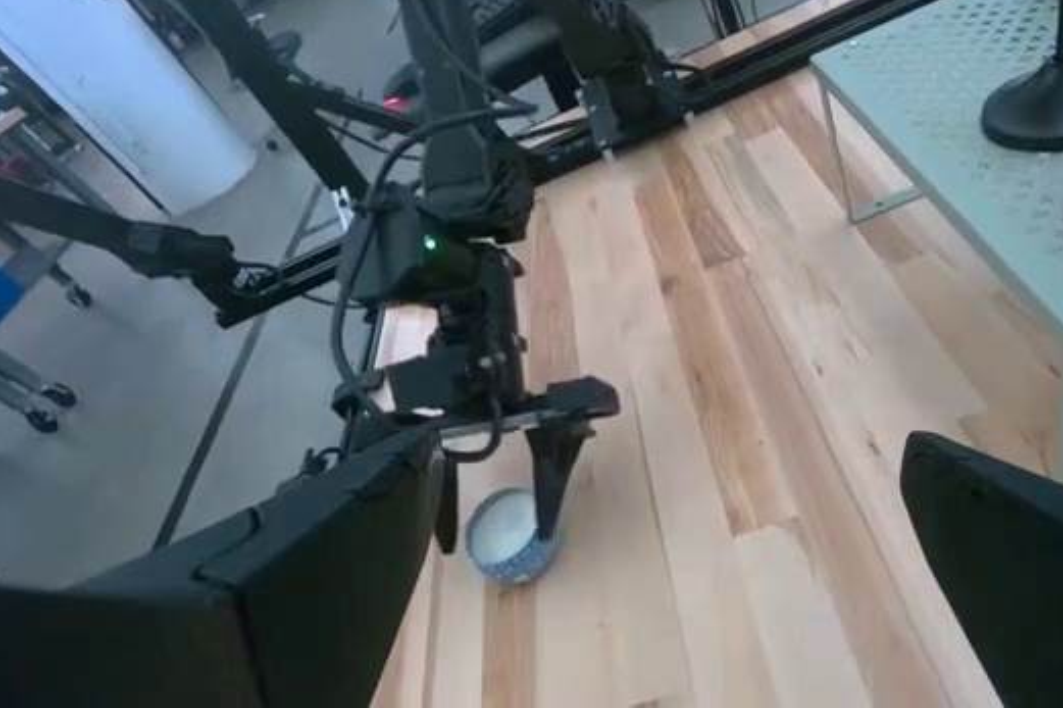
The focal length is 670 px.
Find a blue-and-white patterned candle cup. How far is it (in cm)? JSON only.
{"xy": [511, 555], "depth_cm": 43.2}
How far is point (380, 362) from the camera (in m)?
0.701
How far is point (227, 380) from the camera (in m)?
2.563
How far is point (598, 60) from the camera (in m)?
0.735
